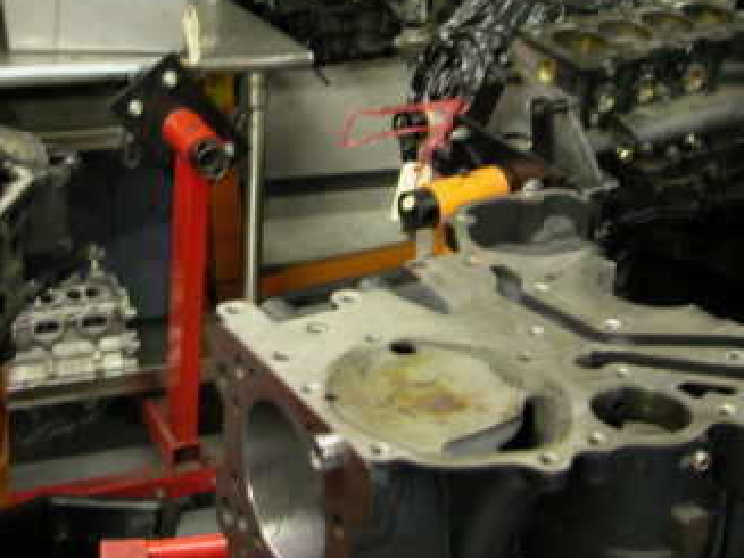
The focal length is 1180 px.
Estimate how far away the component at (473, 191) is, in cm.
178.0
